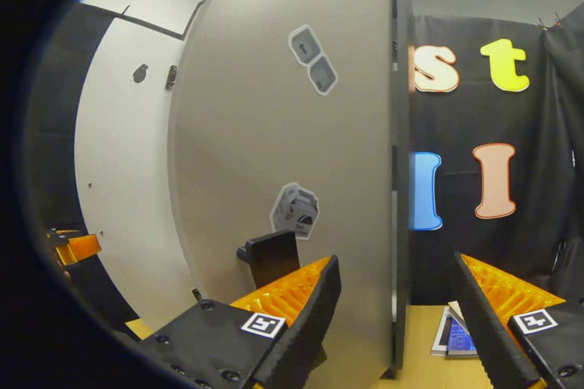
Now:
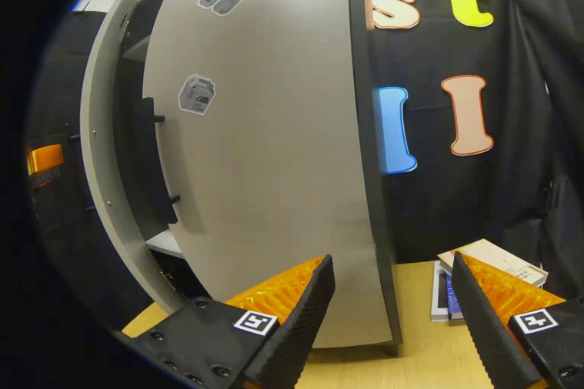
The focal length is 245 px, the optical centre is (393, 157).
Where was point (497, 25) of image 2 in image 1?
[532, 89]
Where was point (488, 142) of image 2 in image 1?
[511, 207]
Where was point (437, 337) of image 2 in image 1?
[433, 368]
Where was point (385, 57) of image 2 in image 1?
[423, 120]
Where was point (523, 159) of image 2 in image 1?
[542, 222]
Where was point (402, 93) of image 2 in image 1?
[436, 159]
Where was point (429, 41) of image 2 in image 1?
[466, 106]
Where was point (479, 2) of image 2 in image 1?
[517, 63]
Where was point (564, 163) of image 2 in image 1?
[579, 227]
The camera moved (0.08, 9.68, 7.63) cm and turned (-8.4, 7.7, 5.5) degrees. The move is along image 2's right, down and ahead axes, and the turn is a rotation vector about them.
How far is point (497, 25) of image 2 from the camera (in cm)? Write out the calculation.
In image 1: (532, 89)
Lens distortion: too large to triangulate
Estimated depth ≈ 73.8 cm
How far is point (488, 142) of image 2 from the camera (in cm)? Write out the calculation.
In image 1: (511, 207)
Lens distortion: too large to triangulate
Estimated depth ≈ 77.0 cm
